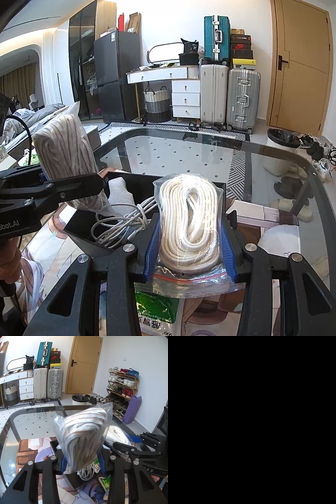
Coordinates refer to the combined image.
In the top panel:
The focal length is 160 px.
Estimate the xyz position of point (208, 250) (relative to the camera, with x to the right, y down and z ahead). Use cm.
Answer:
(2.6, 5.5, 9.3)

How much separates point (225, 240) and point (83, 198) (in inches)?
4.91

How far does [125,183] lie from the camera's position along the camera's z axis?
0.225 m

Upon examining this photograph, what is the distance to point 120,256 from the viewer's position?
70 millimetres

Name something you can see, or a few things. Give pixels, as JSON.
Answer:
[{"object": "black bin", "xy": [88, 232]}, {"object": "white rope", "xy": [189, 219]}]

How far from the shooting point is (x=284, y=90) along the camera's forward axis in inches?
59.13

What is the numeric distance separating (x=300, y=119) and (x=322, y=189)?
2111 millimetres

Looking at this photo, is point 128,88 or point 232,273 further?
point 128,88

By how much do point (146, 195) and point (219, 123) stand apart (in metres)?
1.728

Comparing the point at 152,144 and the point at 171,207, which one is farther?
the point at 152,144

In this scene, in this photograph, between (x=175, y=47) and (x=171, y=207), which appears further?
(x=175, y=47)

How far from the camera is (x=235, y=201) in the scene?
0.852 ft

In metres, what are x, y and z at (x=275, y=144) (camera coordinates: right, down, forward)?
(0.687, -0.164, 0.852)

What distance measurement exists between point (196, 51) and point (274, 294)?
2.010m

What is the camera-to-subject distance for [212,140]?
1.601 ft

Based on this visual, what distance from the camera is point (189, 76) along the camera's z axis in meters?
1.590

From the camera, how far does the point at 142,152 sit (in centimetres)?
46.1

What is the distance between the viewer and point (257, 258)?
59 millimetres
